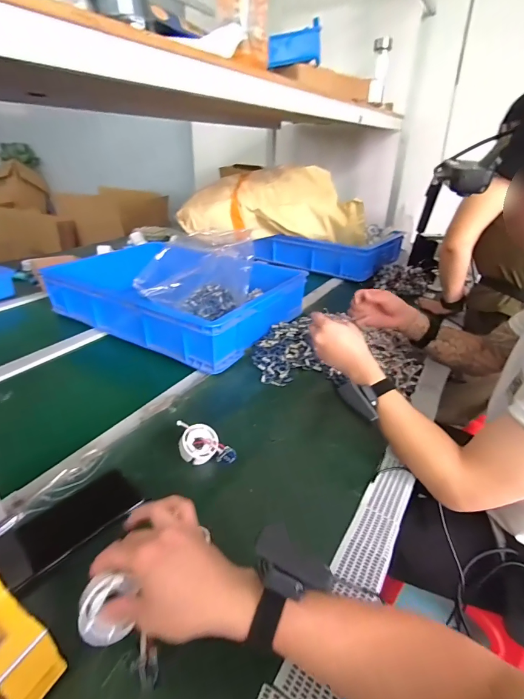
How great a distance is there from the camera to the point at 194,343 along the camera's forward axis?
711mm

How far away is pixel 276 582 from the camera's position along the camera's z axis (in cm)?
28.7

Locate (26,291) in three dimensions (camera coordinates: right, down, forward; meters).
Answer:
(-0.745, -0.183, 1.106)

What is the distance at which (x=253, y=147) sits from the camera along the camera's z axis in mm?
1907

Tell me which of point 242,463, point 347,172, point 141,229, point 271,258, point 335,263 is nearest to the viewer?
point 242,463

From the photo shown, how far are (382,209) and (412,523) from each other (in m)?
1.538

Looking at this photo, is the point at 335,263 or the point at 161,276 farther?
the point at 335,263

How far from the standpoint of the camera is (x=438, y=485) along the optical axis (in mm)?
495

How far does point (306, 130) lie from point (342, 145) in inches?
8.72

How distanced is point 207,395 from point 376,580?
0.395 meters

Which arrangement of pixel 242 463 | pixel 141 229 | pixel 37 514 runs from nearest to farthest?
pixel 37 514 → pixel 242 463 → pixel 141 229

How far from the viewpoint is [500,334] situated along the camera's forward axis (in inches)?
28.95

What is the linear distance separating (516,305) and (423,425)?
559 millimetres

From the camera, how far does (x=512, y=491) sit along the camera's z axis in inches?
17.11

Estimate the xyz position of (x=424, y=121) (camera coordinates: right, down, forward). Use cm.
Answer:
(69.8, -98.0, 150.6)

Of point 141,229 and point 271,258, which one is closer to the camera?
point 271,258

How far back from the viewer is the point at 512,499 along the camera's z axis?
0.434 m

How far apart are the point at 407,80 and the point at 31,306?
1698 millimetres

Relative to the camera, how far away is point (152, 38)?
0.457 m

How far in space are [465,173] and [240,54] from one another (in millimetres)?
464

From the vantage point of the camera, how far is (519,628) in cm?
51.0

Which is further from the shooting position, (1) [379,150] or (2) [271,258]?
(1) [379,150]

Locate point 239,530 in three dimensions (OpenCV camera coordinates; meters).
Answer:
(-0.029, 0.233, 0.451)
